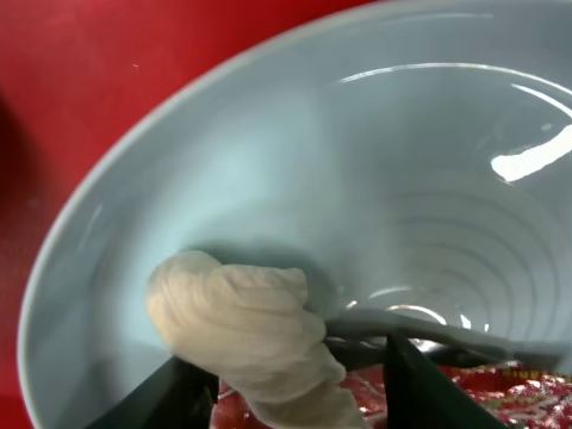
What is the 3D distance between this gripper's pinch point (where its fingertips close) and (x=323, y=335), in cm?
0.8

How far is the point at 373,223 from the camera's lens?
9.4cm

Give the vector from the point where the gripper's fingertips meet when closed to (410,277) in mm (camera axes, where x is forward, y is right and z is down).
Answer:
(6, 30, -18)

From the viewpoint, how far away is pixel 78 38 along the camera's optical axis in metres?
0.07

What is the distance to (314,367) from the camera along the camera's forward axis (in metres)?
0.10

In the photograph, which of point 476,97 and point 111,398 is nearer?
point 476,97

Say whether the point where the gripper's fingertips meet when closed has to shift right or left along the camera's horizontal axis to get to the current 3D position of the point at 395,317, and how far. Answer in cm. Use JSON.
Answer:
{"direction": "right", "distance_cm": 2.7}

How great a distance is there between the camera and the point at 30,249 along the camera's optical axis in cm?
9.4

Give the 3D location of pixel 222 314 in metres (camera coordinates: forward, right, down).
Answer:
(0.086, -0.014, 0.022)

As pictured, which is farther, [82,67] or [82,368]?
[82,368]

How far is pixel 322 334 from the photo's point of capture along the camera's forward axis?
3.87 inches

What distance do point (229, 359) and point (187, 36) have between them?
0.07 metres

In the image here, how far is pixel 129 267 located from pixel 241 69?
52 mm

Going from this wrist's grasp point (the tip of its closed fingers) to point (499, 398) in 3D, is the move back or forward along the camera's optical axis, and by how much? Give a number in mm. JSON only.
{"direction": "forward", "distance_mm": 19}

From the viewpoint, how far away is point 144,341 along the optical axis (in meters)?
0.10

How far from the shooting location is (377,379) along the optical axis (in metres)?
0.11

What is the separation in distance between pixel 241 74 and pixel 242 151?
0.055ft

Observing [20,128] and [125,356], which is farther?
[125,356]

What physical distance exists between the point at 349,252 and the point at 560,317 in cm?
7.0

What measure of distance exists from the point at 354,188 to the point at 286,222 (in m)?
0.02

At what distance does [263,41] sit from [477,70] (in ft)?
0.14

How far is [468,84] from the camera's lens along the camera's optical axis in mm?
75

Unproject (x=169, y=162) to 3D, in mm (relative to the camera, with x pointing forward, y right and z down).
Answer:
(79, -23, -10)

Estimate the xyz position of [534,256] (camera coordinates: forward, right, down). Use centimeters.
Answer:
(10.0, 6.7, 1.1)

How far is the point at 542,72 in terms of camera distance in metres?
0.07
